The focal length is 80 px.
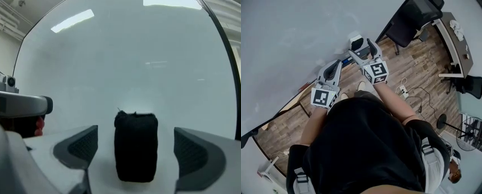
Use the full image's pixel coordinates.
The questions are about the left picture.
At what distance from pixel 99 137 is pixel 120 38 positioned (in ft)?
0.658

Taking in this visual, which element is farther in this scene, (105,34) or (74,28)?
(74,28)

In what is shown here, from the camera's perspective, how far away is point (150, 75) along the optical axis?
5.33 inches

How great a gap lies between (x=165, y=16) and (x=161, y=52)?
0.343ft

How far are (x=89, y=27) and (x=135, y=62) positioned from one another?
16.6 cm

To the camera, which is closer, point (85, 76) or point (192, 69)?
point (192, 69)

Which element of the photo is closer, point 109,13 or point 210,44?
point 210,44

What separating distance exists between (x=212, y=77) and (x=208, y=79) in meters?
0.012

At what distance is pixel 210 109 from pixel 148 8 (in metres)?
0.265

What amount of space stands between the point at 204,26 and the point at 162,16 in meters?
0.103

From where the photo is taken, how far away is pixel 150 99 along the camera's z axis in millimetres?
135

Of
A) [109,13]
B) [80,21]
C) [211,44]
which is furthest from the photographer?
[80,21]

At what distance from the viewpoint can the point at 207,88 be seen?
102 mm

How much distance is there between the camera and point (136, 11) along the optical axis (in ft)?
0.475

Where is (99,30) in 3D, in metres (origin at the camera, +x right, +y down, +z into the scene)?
(-0.057, -0.157, 0.171)

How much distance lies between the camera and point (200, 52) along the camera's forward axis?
0.103 meters

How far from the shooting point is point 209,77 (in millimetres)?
99

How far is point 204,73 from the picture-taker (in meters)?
0.103

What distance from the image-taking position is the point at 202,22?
0.094 m

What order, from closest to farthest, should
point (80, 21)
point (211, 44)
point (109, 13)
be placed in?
1. point (211, 44)
2. point (109, 13)
3. point (80, 21)

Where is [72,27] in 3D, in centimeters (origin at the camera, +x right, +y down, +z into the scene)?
(-16.0, -20.2, 20.4)

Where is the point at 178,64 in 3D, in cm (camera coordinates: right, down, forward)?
(10.1, -5.6, 11.9)

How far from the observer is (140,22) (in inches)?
5.56
